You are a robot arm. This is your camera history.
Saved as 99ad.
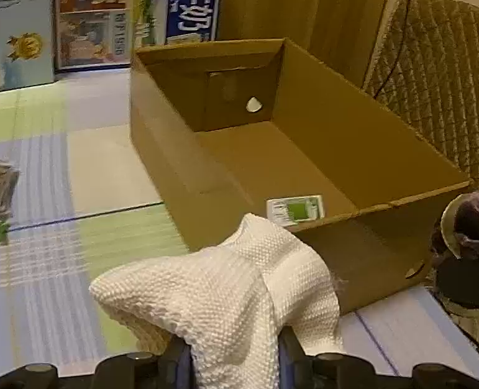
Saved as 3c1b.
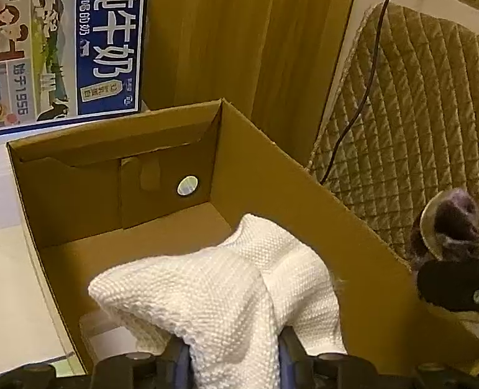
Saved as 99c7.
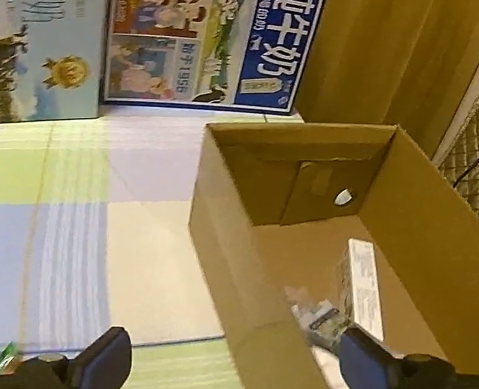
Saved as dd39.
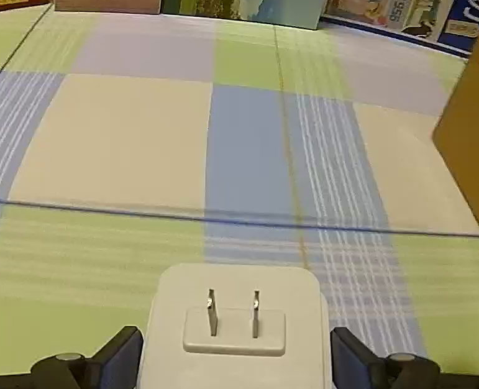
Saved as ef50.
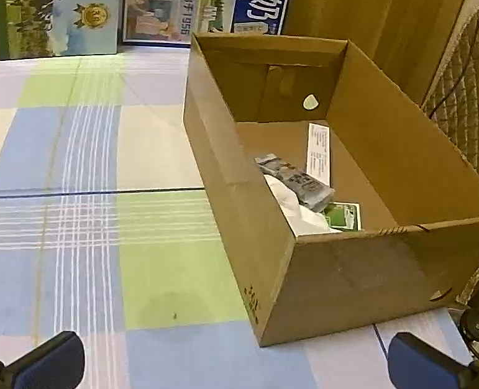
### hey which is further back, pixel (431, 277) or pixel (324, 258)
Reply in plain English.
The more distant is pixel (431, 277).

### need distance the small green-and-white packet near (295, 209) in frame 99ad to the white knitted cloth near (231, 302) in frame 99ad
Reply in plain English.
They're about 33.6 centimetres apart.

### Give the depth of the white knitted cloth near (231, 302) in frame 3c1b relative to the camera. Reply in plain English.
13.1 centimetres, roughly.

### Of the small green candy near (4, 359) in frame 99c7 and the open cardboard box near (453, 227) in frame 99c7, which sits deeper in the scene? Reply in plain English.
Farther: the open cardboard box

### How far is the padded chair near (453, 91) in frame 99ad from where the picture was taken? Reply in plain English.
The camera is 82.6 centimetres from the padded chair near (453, 91) in frame 99ad.

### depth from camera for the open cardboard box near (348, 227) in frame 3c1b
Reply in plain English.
Somewhere near 33.8 centimetres.

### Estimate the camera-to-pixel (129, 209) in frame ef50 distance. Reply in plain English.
Pixel (129, 209) in frame ef50 sits about 47.1 centimetres away.

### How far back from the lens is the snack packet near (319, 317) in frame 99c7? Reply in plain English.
The depth is 35.1 centimetres.

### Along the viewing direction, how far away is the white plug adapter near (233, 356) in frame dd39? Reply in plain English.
Roughly 12.7 centimetres.

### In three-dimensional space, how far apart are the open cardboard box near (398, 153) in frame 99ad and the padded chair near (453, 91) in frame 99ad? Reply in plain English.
About 48.0 centimetres apart.

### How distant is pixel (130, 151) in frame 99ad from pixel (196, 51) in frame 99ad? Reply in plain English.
Roughly 14.8 centimetres in a straight line.

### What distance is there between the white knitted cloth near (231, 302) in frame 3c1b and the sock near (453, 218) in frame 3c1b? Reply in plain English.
roughly 11.4 centimetres

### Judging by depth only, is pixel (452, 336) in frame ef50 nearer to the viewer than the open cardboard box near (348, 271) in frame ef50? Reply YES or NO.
NO

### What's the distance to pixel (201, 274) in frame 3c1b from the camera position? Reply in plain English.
Around 13.6 centimetres.

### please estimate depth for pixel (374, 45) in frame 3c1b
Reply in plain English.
76.3 centimetres or so.

